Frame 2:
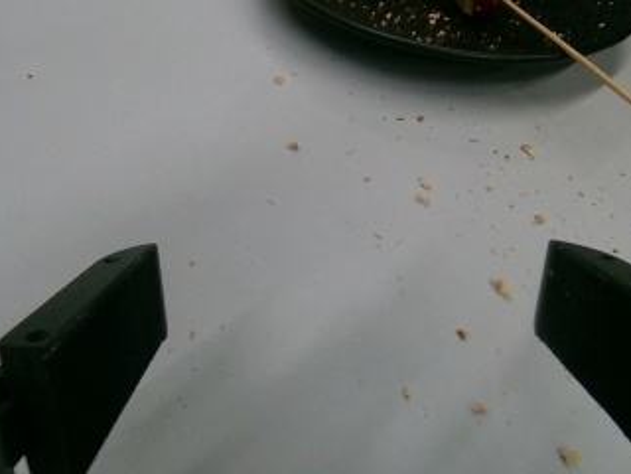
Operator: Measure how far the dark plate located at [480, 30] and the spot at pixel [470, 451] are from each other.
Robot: ~19 cm
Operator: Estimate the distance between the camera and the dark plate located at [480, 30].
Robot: ~21 cm
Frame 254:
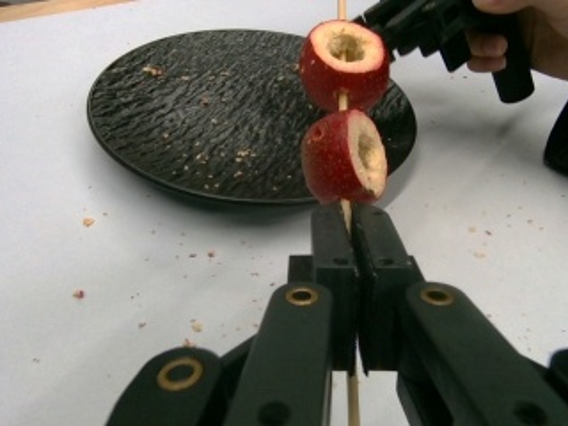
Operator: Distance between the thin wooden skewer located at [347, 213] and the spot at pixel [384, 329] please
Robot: ~3 cm
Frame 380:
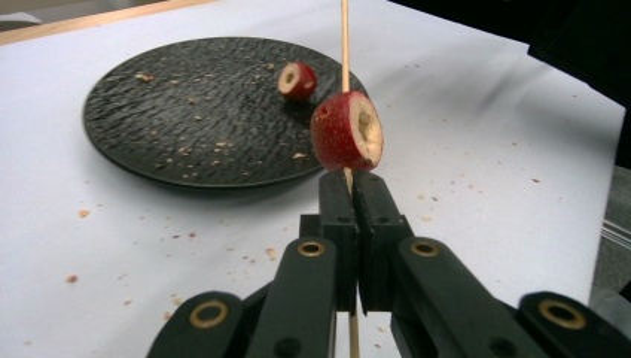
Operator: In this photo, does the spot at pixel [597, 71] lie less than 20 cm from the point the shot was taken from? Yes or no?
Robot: No
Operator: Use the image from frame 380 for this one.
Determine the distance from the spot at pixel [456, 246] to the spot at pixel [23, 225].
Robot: ~25 cm
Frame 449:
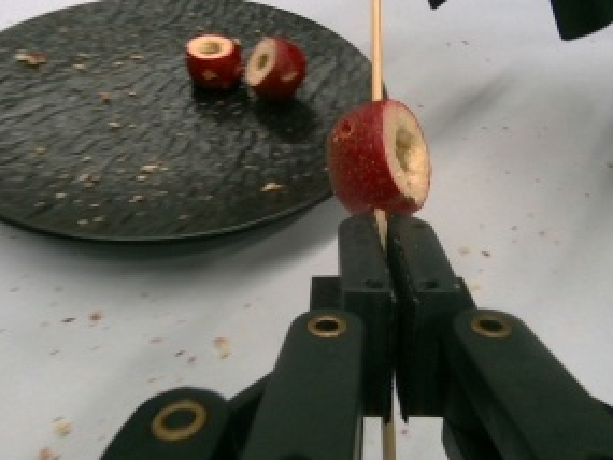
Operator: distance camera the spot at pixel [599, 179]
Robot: ~24 cm
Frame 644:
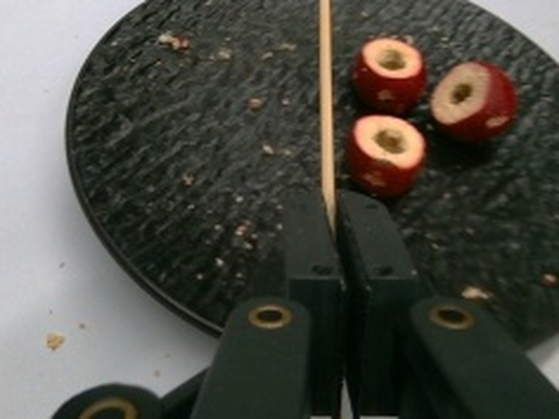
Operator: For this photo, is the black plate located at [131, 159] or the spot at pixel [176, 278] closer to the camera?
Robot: The spot at pixel [176, 278]
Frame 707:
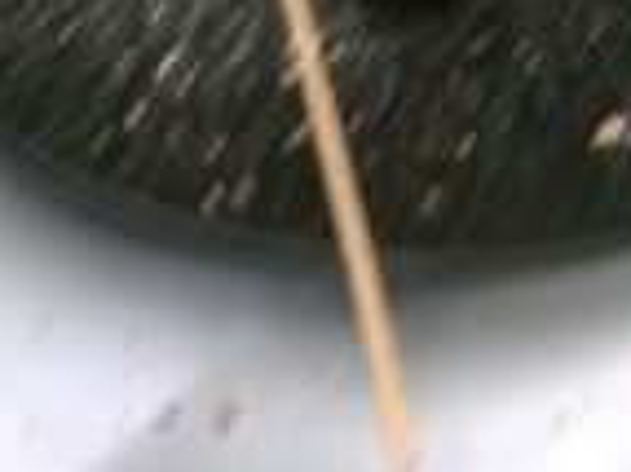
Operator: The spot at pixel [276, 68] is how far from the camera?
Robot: ~17 cm
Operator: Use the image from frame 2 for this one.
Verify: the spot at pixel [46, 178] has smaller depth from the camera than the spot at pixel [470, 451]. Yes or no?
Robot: No
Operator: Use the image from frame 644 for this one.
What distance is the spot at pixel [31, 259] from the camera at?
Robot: ~17 cm
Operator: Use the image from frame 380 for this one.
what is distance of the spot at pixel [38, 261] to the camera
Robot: ~16 cm
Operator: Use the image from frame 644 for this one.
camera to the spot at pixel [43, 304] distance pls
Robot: ~16 cm
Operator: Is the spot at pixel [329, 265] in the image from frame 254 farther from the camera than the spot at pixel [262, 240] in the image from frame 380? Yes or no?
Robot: No
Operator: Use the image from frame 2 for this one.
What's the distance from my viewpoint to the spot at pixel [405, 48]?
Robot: ~18 cm
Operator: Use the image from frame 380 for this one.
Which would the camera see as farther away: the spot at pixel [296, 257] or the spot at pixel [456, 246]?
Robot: The spot at pixel [456, 246]
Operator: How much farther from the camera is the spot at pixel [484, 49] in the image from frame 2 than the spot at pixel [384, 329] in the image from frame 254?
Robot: 11 cm
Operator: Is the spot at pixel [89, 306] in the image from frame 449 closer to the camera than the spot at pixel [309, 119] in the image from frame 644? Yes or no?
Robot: Yes
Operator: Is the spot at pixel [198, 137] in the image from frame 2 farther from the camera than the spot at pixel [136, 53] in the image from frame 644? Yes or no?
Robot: No
